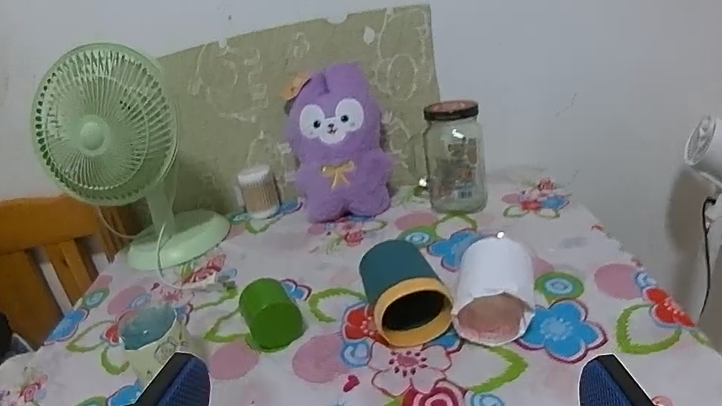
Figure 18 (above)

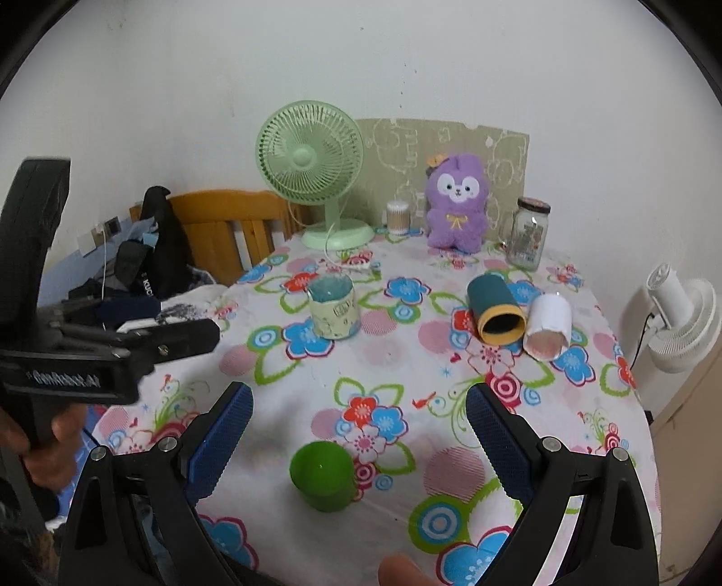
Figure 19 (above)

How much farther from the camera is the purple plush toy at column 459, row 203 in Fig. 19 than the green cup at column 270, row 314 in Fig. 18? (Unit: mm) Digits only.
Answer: 140
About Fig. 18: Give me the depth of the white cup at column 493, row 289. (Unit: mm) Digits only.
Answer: 324
